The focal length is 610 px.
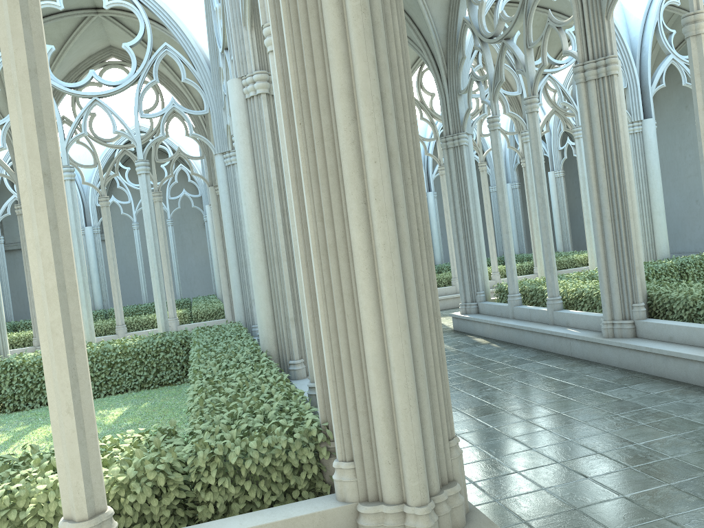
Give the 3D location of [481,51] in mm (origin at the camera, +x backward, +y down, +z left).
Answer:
(-11300, -3931, -2402)

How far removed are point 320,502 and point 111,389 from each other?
7584 mm

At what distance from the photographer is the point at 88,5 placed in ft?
42.0

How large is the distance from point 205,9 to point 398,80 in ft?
28.4

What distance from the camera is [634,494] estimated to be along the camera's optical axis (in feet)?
14.1

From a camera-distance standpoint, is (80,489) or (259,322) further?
(259,322)

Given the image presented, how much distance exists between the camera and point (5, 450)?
24.0 ft

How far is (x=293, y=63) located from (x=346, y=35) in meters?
0.34

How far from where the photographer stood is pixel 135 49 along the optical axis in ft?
49.2

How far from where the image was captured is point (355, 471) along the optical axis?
3334 millimetres

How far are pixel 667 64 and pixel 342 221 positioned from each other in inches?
538

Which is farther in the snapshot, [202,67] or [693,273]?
[693,273]

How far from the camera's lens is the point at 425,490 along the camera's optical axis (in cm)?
319

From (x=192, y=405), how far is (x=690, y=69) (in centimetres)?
624

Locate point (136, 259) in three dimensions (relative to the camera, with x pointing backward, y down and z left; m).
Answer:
(-27.46, -0.20, 9.71)

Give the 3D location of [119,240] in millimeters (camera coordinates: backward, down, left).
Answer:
(-27281, -1031, 10413)

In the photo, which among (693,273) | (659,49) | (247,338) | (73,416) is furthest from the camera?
(659,49)

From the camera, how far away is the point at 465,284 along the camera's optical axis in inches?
498

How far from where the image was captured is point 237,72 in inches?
273

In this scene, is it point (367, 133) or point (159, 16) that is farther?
point (159, 16)

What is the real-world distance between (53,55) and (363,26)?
1323 centimetres

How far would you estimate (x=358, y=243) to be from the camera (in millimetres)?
3219

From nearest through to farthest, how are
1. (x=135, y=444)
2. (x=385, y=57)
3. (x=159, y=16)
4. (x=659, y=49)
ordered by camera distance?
(x=385, y=57)
(x=135, y=444)
(x=159, y=16)
(x=659, y=49)
